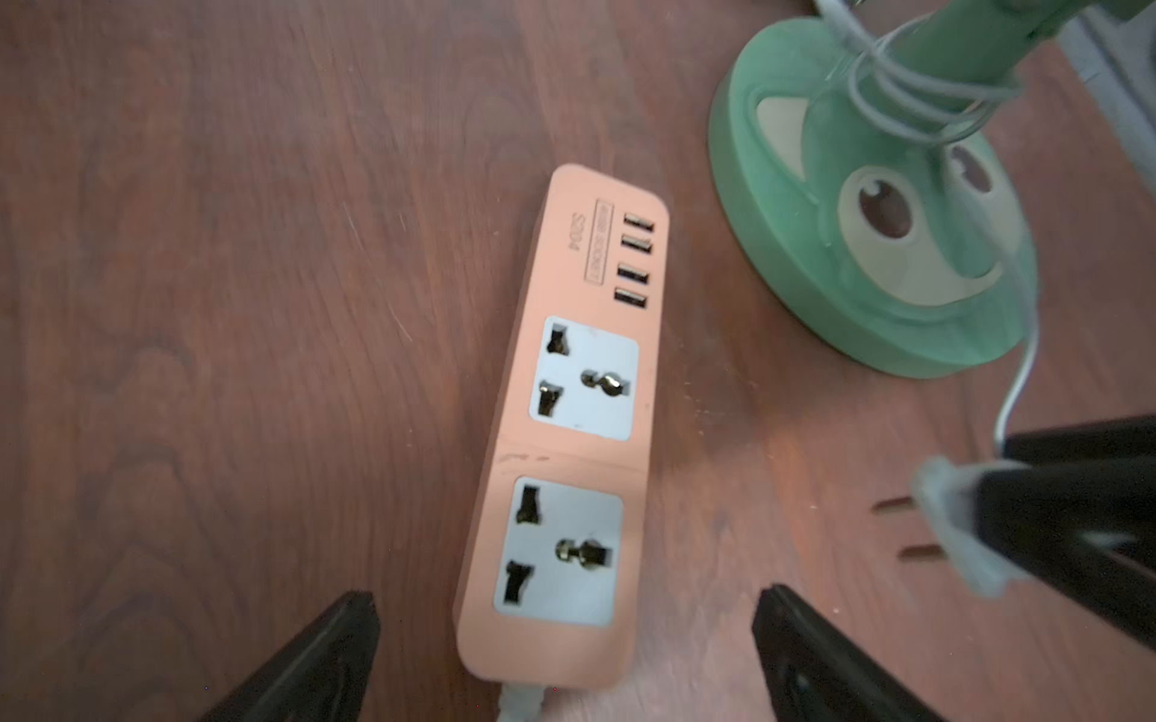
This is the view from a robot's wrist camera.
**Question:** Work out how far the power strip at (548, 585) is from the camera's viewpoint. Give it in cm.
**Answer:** 10.8 centimetres

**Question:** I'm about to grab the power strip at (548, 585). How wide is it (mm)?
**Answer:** 49 millimetres

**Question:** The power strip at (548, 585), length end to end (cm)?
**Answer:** 15.3 centimetres

